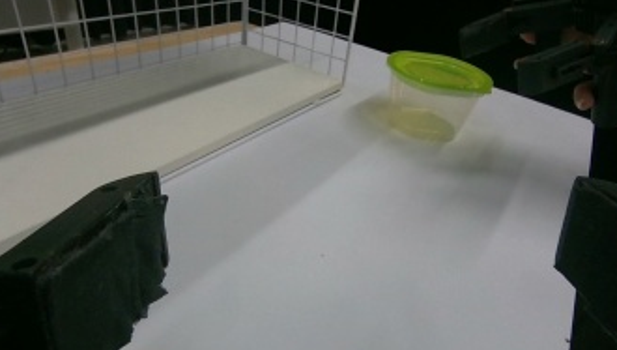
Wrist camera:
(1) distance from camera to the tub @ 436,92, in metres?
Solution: 0.364 metres.
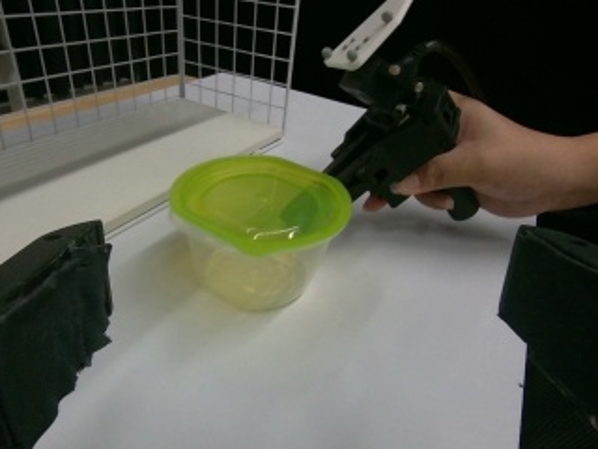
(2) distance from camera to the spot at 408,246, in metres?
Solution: 0.329 metres.
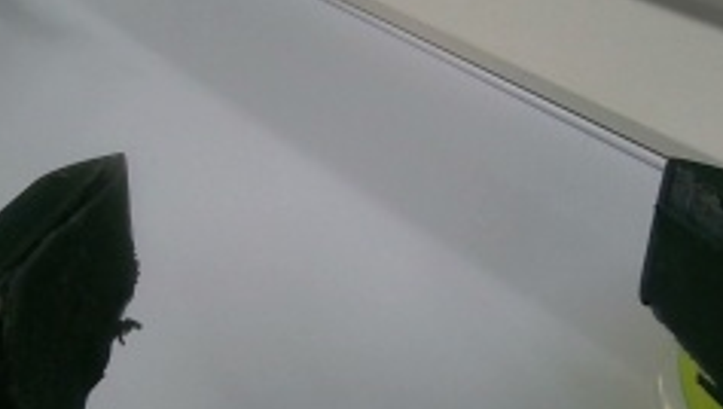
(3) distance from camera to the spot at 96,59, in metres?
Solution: 0.300 metres.
